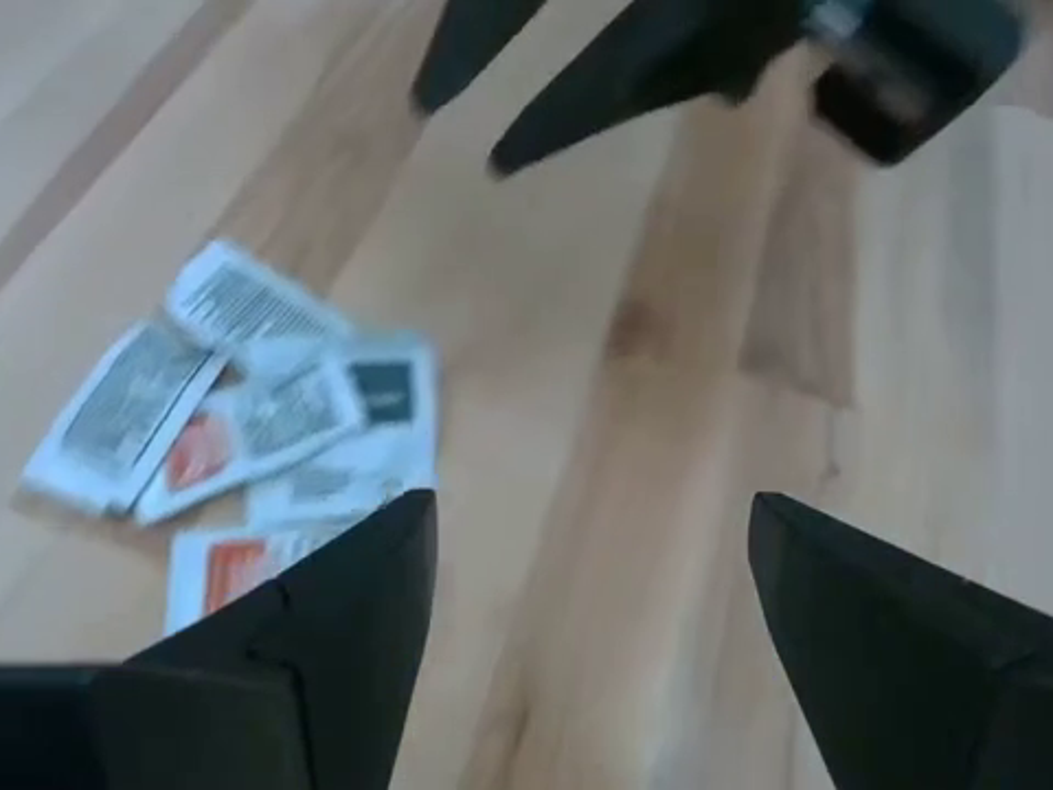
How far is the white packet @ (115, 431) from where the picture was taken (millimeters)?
191 mm
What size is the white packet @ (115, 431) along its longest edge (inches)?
2.1 in
